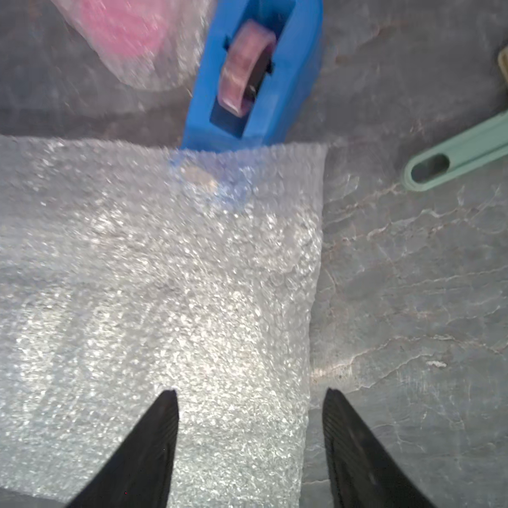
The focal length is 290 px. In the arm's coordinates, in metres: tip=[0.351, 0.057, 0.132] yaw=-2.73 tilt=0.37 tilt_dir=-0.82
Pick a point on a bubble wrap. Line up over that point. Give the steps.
Bubble wrap: pixel (74, 276)
Where the gripper would land: (269, 299)
Offset right in the picture ≈ -0.161 m
Offset up in the picture ≈ 0.010 m
Picture right, in the arm's axes = (cos(yaw), sin(yaw)) = (cos(-2.73), sin(-2.73)) = (-0.916, -0.400)
Picture up, in the arm's axes = (-sin(yaw), cos(yaw)) = (0.400, -0.916)
Move = offset right × picture right + offset up × picture up = -0.161 × (-0.916, -0.400) + 0.010 × (0.400, -0.916) = (0.151, 0.055) m
New position = tip + move = (0.351, 0.057) + (0.151, 0.055) = (0.502, 0.112) m
Length of the move = √(0.151² + 0.055²) = 0.161 m
Lined up to begin with (within 0.02 m)? 0.161 ≥ 0.02, so no
